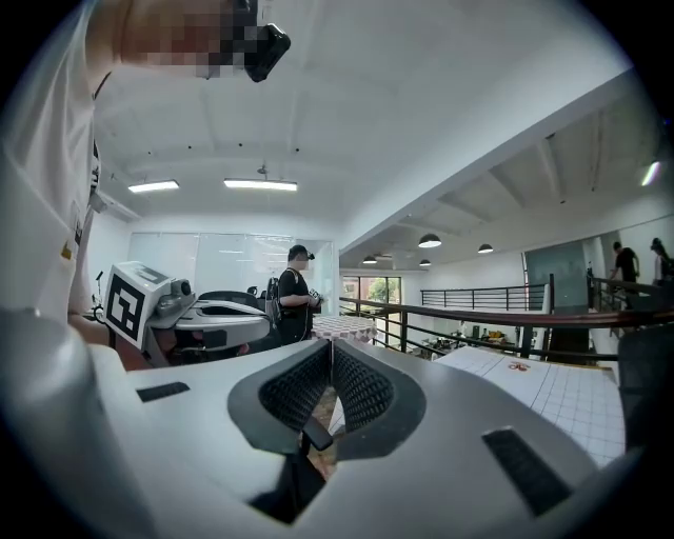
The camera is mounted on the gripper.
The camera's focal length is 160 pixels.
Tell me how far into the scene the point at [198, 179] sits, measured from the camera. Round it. About 232 cm
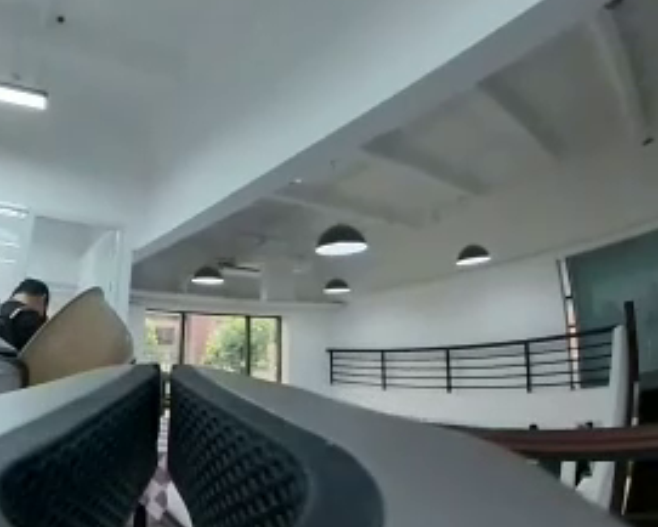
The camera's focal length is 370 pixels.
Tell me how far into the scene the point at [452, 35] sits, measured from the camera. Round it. About 118 cm
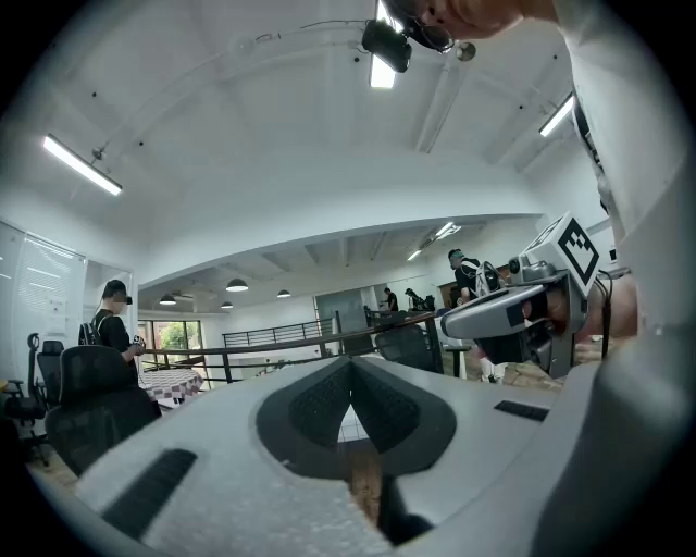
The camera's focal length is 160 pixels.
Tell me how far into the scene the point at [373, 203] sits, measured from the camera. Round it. About 210 cm
